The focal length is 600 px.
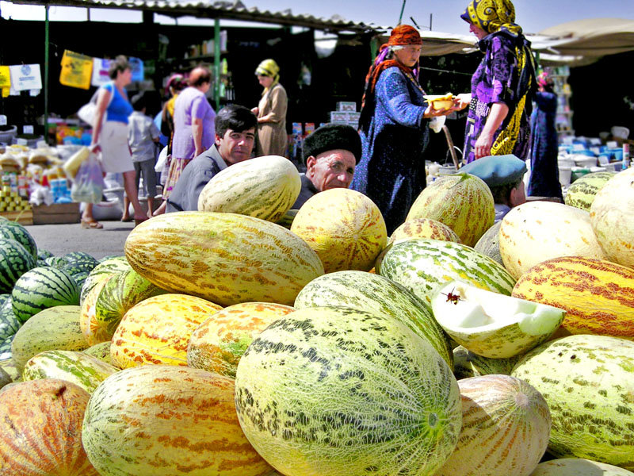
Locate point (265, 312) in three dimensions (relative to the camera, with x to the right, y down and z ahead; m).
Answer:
(-0.14, 0.20, 1.59)

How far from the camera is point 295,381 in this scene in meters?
1.18

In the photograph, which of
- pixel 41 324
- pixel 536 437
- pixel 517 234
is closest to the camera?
pixel 536 437

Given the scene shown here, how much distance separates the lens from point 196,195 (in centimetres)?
332

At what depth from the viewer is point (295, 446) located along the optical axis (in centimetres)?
116

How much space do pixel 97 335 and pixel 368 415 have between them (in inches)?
50.5

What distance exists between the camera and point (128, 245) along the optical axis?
1.88 meters

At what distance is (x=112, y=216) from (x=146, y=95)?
6961 mm

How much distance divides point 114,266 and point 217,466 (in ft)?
4.51

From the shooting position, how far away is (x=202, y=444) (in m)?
1.28

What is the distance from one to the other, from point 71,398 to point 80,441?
0.12 m

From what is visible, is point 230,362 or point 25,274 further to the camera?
point 25,274

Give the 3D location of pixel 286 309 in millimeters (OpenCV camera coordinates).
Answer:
(-82, 193, 1619)

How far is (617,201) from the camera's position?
5.45 feet

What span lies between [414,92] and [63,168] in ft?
9.93

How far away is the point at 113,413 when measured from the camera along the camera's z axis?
1280 mm

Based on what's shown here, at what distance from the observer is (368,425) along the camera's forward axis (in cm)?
112

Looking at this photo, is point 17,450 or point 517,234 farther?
point 517,234

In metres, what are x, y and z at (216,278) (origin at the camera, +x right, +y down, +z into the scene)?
(-0.30, 0.12, 1.78)

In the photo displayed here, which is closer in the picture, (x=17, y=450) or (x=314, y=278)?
(x=17, y=450)

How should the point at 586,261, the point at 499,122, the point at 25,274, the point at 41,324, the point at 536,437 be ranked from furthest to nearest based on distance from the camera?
the point at 499,122
the point at 25,274
the point at 41,324
the point at 586,261
the point at 536,437

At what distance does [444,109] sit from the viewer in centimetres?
439

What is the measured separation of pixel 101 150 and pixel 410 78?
10.1 ft
